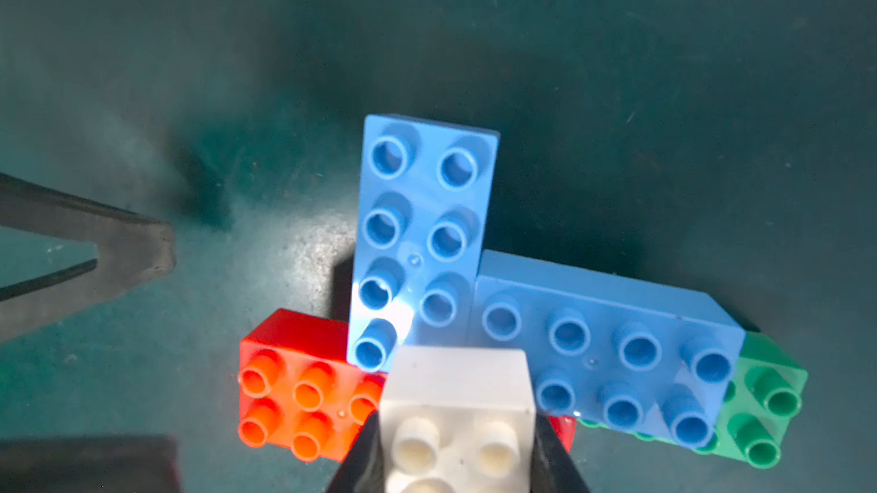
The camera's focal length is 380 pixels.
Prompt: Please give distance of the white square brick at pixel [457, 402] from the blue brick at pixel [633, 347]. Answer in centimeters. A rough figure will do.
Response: 5 centimeters

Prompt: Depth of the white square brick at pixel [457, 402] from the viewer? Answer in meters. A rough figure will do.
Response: 0.08 meters

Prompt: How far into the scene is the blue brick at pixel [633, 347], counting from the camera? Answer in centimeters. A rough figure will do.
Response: 10 centimeters

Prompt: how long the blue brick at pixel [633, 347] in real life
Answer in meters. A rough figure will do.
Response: 0.07 meters

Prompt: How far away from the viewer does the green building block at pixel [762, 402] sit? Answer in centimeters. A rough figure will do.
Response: 11 centimeters

